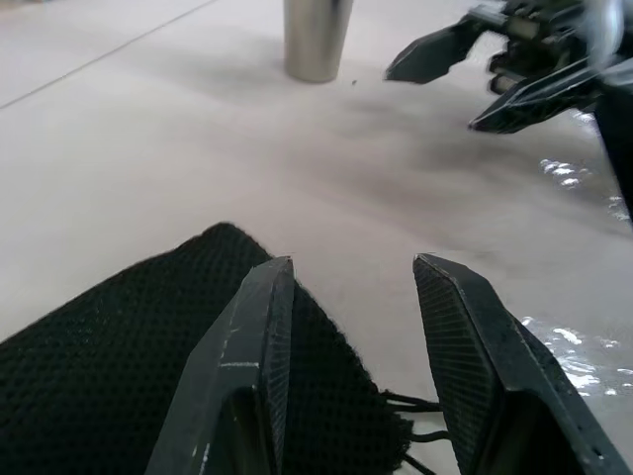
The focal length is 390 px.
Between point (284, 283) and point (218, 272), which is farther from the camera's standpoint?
point (218, 272)

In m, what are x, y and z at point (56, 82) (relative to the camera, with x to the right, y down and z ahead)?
(-0.166, -0.101, 0.247)

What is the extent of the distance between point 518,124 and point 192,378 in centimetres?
17.5

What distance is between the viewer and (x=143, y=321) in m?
0.116

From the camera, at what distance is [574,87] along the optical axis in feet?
0.544

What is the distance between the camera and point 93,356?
0.107 metres

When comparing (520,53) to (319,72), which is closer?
(520,53)

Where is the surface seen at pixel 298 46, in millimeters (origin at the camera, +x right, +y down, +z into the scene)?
(-13, -135, 270)

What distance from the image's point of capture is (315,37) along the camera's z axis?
26.7 cm

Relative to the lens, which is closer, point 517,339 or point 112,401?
point 517,339

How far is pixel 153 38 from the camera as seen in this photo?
300mm

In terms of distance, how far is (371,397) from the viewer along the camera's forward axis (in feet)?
0.330

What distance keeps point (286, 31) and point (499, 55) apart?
0.141m

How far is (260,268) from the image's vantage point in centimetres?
8.8

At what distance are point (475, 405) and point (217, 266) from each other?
3.59 inches

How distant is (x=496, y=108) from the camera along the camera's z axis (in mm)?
173

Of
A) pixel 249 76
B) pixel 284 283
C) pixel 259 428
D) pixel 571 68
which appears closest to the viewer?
pixel 259 428

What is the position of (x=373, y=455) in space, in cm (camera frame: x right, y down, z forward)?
(1.3, 5.1, 9.2)

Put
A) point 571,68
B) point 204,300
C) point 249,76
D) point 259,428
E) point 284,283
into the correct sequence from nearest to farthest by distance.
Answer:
point 259,428 → point 284,283 → point 204,300 → point 571,68 → point 249,76

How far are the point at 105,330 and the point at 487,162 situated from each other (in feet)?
0.719

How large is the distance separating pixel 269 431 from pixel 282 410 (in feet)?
0.034

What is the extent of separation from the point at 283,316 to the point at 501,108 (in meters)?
0.146

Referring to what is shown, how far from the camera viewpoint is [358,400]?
0.327 ft
